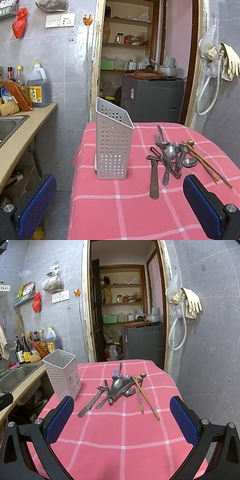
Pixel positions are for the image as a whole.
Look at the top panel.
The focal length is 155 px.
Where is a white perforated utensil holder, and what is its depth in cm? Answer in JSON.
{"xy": [113, 142], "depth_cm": 30.6}
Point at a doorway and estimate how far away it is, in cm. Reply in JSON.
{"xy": [145, 56], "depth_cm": 209.7}
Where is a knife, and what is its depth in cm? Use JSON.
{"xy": [154, 179], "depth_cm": 35.5}
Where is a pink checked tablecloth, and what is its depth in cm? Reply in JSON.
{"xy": [135, 227], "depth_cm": 22.7}
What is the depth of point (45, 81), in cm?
73.8
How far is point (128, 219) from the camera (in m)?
0.245
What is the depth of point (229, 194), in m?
0.291
